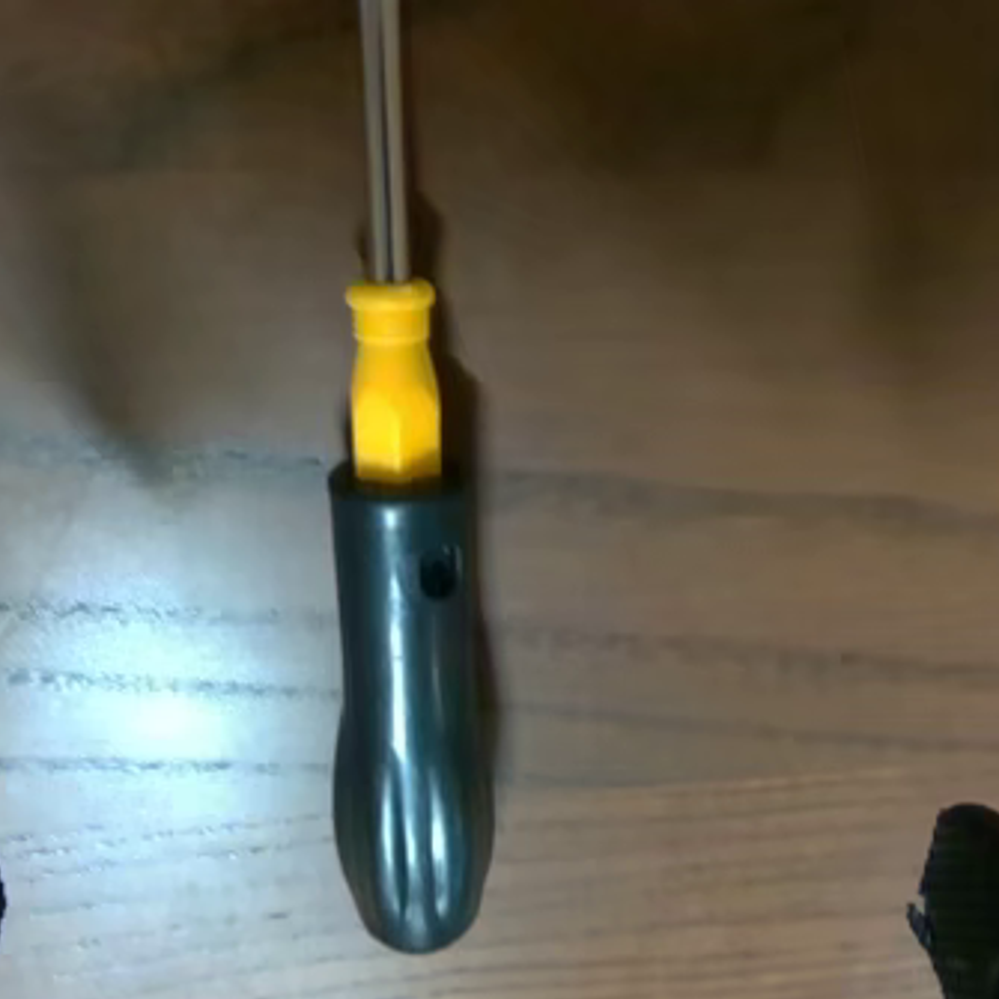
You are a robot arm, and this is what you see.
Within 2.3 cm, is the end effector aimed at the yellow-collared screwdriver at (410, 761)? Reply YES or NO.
YES.
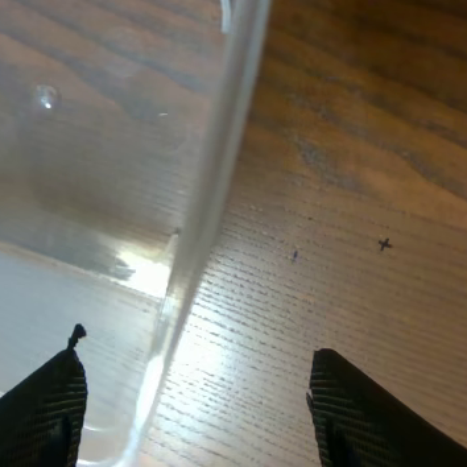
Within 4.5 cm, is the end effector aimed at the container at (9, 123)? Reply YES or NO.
NO.
